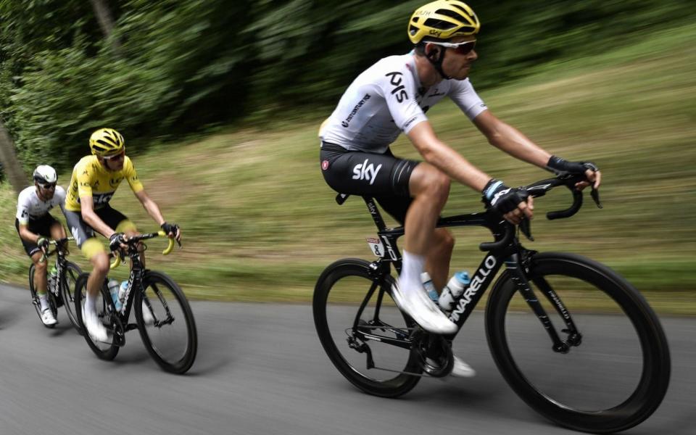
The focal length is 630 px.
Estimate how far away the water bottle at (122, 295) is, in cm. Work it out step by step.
Edge pixels: (125, 280), (118, 310)
True size ≈ 26.0 cm
Size in the image = √((125 − 118)² + (310 − 280)²) = 31 px
Depth = focal length × true size ÷ size in the image = 630 × 26.0 ÷ 31 = 528.4 cm
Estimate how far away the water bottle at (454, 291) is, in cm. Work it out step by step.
Edge pixels: (466, 271), (441, 308)
True size ≈ 23.4 cm
Size in the image = √((466 − 441)² + (308 − 271)²) = 45 px
Depth = focal length × true size ÷ size in the image = 630 × 23.4 ÷ 45 = 327.6 cm
